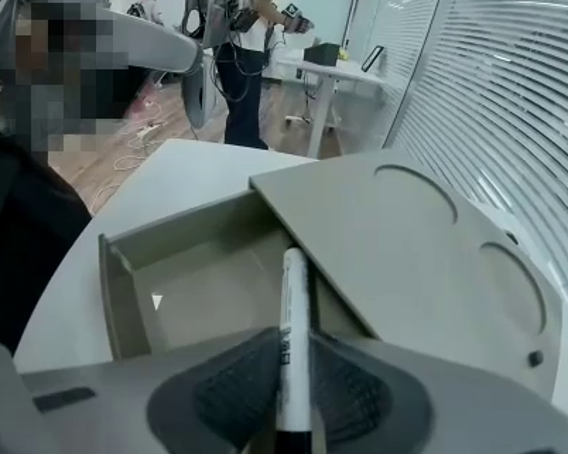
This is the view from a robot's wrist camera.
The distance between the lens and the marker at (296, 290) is 122 mm.
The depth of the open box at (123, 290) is 106 mm.
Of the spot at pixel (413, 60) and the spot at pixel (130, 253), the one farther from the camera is the spot at pixel (413, 60).
